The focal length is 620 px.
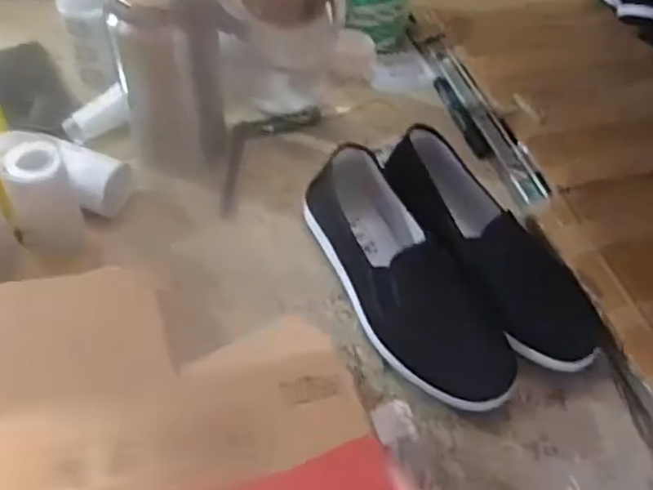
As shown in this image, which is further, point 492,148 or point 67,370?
point 492,148

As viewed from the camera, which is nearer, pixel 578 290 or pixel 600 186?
pixel 578 290

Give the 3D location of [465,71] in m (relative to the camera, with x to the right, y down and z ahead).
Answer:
(0.179, -0.223, 0.801)

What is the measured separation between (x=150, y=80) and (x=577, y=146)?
0.476 m

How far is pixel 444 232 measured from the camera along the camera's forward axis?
576 mm

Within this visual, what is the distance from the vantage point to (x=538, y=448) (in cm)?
54.3

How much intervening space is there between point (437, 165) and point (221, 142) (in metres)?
0.235

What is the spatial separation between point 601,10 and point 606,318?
0.539m

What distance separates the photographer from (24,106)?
1.103 meters

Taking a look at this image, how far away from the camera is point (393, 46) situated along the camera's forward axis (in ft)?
2.824

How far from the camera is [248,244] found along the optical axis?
0.621m

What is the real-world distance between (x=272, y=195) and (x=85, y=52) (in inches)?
10.48

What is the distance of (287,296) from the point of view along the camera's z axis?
0.592 metres

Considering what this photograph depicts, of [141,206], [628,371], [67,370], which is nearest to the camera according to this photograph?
[67,370]

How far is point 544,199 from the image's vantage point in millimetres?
673

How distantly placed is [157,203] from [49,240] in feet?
0.350

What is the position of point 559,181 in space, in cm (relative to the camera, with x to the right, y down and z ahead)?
(25.4, -6.9, 68.2)

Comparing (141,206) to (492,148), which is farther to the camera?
(492,148)

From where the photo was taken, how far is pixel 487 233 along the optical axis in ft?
1.862

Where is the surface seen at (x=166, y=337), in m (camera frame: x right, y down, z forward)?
(-0.140, 0.081, 0.547)

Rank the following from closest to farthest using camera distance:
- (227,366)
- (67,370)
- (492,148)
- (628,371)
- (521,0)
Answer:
(227,366) → (67,370) → (628,371) → (492,148) → (521,0)

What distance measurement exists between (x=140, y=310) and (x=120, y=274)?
0.036 meters

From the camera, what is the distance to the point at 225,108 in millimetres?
693
